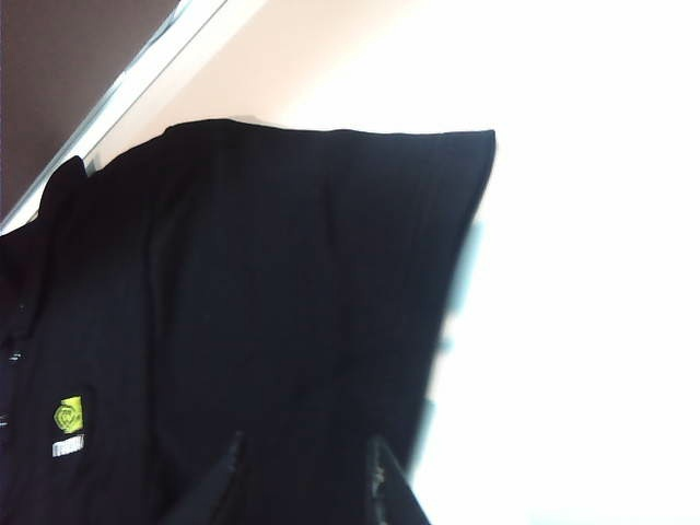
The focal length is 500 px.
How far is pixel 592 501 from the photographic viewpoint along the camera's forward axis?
107mm

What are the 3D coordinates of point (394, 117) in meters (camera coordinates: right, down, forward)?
(0.013, -0.050, 0.174)

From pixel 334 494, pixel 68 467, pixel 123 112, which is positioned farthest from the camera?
pixel 123 112

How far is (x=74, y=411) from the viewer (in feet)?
0.93

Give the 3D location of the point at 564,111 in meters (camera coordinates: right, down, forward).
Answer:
(0.055, -0.039, 0.131)

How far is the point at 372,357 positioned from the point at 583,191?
0.248 feet

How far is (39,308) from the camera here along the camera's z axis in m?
0.35

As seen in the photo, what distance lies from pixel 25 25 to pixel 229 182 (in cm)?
15.1

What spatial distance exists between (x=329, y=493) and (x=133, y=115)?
28.2 centimetres

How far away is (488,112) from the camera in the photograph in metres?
0.15

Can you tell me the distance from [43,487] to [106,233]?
15.5cm

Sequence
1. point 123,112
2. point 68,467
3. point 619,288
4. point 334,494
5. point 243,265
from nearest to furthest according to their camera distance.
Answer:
point 619,288
point 334,494
point 243,265
point 68,467
point 123,112

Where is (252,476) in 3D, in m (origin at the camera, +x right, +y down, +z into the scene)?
(-0.036, 0.075, 0.175)

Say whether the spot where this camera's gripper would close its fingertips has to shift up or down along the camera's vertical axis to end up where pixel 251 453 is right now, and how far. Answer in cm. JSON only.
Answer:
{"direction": "down", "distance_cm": 3.2}

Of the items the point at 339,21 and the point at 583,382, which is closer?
the point at 583,382

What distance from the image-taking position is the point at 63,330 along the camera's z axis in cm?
32.0

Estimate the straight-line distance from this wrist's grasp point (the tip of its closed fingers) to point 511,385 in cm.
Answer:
5.6

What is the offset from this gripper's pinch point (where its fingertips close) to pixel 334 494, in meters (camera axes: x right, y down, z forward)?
(0.002, 0.034, 0.056)

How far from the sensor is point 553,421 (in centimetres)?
11.6

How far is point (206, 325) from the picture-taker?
21.7 centimetres

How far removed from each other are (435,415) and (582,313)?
0.05 m

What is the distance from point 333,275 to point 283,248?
0.03m

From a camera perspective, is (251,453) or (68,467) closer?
(251,453)

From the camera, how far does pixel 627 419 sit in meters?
0.11

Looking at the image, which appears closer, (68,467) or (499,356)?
(499,356)

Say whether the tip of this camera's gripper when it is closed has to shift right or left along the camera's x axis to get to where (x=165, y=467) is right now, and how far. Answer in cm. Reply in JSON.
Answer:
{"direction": "left", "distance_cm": 7.1}

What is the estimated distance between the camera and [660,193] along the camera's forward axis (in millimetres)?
111
